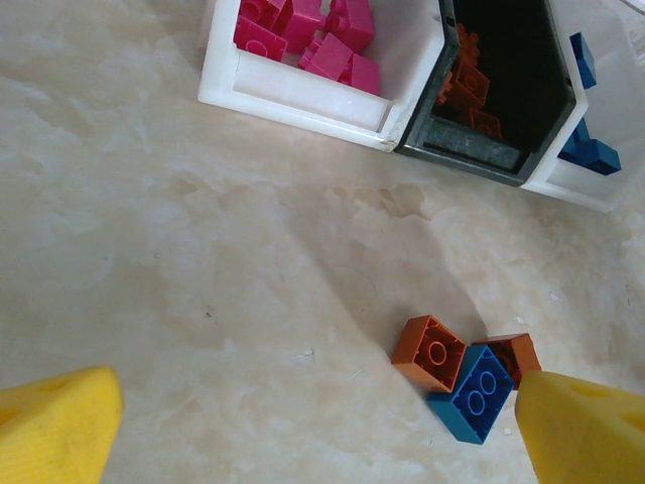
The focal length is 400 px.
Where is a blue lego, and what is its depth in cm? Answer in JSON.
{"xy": [469, 410], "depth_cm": 22.4}
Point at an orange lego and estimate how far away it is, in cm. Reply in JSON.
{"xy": [428, 353], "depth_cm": 22.2}
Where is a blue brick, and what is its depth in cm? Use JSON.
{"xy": [597, 156], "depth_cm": 32.6}
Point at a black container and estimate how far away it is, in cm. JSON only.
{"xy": [531, 98], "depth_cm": 29.0}
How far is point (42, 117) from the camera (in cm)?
18.6
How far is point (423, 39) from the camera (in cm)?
21.9
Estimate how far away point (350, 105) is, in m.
0.224
